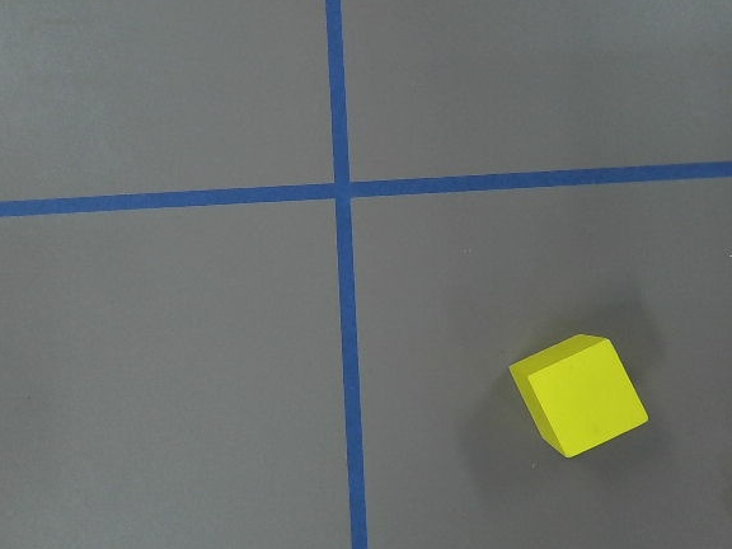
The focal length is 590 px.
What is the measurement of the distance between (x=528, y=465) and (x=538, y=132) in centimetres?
21.0

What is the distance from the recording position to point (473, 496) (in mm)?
367

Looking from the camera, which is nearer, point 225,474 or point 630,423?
point 630,423

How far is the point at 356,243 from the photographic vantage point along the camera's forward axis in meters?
0.376

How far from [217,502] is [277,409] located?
6.9 centimetres

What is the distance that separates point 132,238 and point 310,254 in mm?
115

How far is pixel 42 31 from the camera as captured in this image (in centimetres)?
38.8

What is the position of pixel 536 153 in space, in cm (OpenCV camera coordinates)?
(10.9, -7.7, 37.5)

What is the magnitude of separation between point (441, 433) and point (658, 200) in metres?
0.201

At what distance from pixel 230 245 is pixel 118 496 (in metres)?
0.173

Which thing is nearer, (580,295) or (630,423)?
(630,423)

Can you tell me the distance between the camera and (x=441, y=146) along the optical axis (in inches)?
14.84

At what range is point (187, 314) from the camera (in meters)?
0.377

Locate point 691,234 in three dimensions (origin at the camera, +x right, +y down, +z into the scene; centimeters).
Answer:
(20.5, -2.5, 37.0)

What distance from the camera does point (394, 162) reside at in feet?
1.238

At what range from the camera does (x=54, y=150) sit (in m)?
0.384

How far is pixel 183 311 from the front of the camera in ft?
1.238

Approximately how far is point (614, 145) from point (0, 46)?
1.332 feet

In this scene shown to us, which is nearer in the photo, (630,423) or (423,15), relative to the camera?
(630,423)

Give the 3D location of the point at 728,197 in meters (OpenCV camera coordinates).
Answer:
(0.229, -0.049, 0.370)

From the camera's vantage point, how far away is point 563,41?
37.7cm
